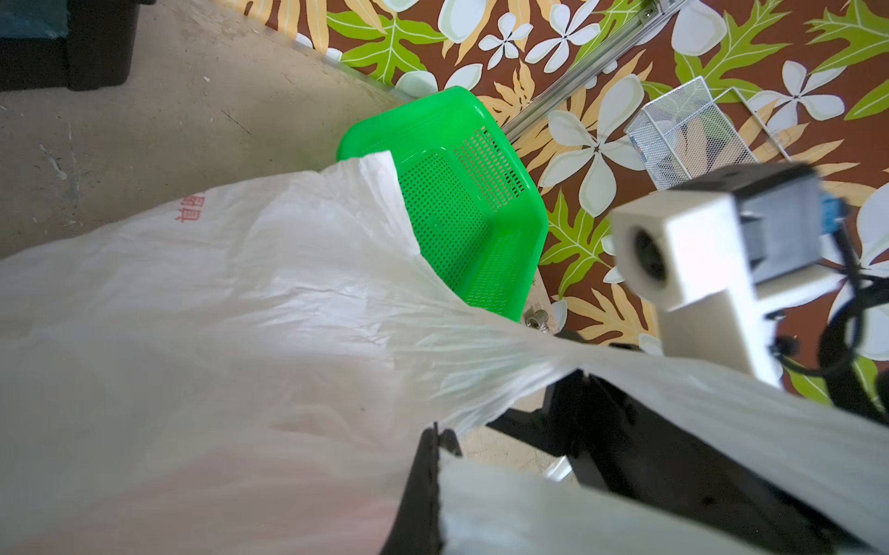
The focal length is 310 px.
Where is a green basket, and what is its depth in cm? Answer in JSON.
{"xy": [473, 203], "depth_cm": 58.2}
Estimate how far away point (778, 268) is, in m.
0.090
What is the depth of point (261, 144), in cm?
33.2
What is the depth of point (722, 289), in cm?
9.6
